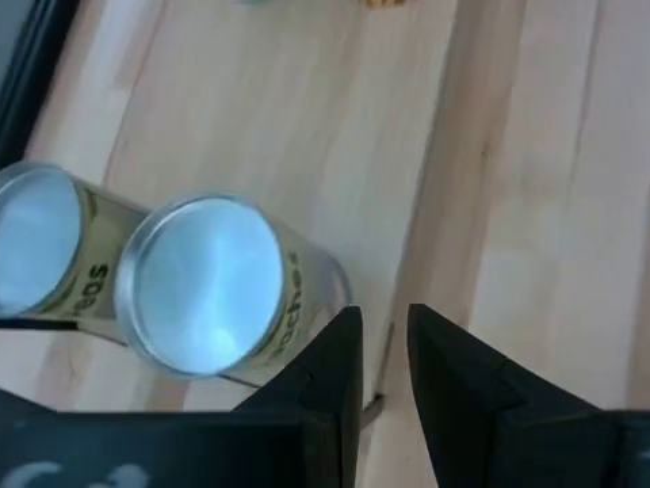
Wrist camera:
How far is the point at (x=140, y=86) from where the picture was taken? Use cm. 38.2
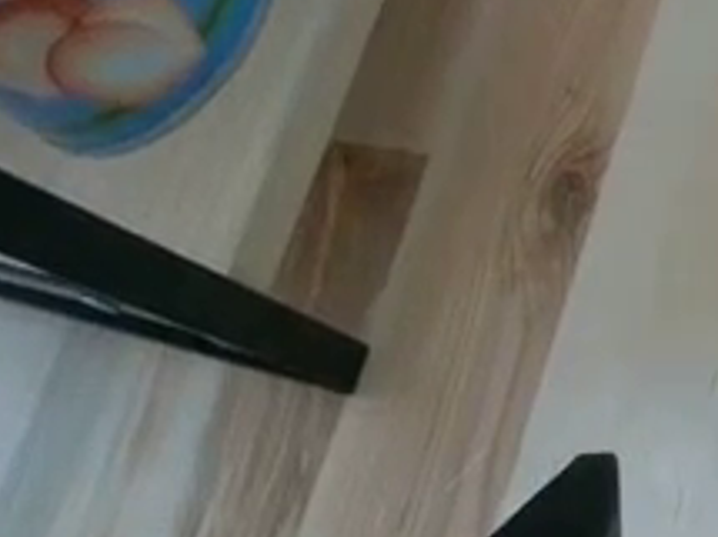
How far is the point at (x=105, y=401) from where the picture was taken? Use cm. 27.3
